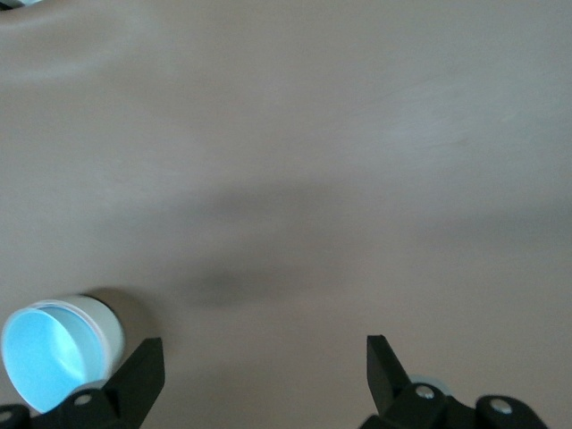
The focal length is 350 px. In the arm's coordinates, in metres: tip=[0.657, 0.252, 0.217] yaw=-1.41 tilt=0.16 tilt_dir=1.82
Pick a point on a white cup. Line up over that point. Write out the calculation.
White cup: pixel (63, 343)
Spot straight below the gripper: (309, 244)
Error right in the image ≈ -0.289 m
Error up in the image ≈ -0.118 m
Image right, in the arm's axes = (cos(yaw), sin(yaw)) = (cos(-1.41), sin(-1.41)) = (0.160, -0.987)
Image up, in the arm's axes = (-sin(yaw), cos(yaw)) = (0.987, 0.160)
Move = error right × image right + error up × image up = -0.289 × (0.160, -0.987) + (-0.118) × (0.987, 0.160) = (-0.163, 0.266) m
Target = tip + move = (0.657, 0.252) + (-0.163, 0.266) = (0.494, 0.518) m
Length of the move = √((-0.163)² + 0.266²) = 0.312 m
Lined up before the move (within 0.02 m)? 0.312 ≥ 0.02, so no
